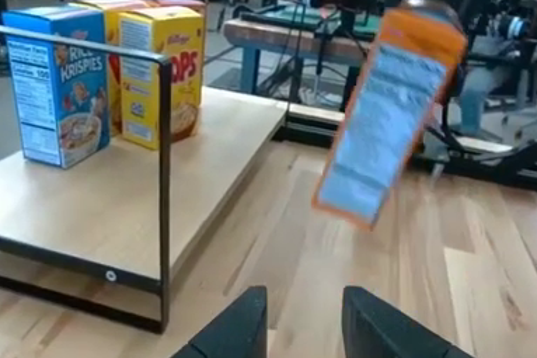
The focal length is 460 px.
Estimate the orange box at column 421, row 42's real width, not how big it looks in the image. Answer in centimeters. Approximately 4.3 cm
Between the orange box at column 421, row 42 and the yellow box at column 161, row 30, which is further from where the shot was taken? The yellow box
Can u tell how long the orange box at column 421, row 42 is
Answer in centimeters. Approximately 12.7 cm
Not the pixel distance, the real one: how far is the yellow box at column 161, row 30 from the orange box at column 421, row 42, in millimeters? Approximately 251 mm
